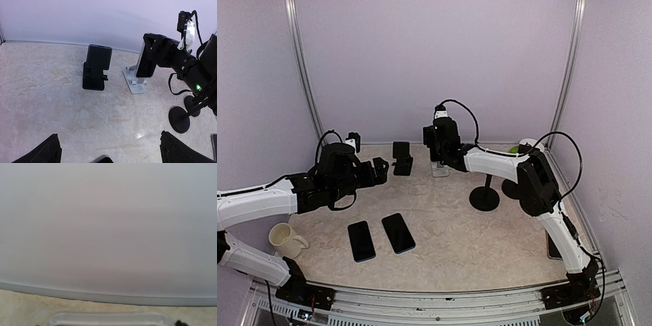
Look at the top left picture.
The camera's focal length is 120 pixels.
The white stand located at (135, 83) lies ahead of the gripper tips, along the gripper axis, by 12.0 inches.
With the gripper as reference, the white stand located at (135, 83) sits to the right.
